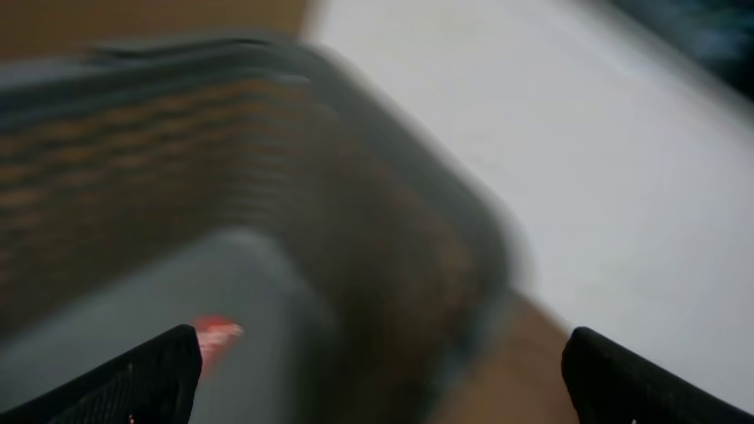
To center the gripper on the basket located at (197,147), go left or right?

Left

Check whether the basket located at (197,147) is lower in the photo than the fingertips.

No

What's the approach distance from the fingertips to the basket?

0.259 m

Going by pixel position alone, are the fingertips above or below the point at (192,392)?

Above

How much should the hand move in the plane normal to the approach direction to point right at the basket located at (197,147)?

0.163 m to the left / 0.026 m down

